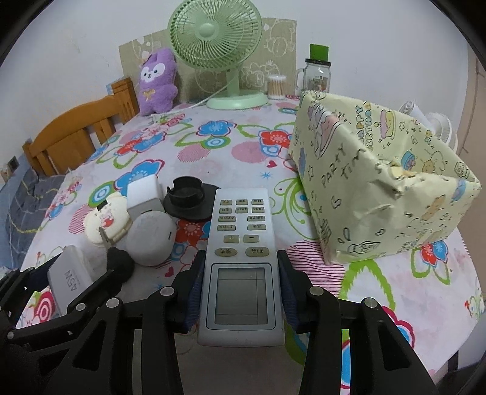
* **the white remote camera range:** 3.5 inches
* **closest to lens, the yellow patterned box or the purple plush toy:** the yellow patterned box
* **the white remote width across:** 1.6 inches
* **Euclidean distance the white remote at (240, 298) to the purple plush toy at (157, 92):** 22.1 inches
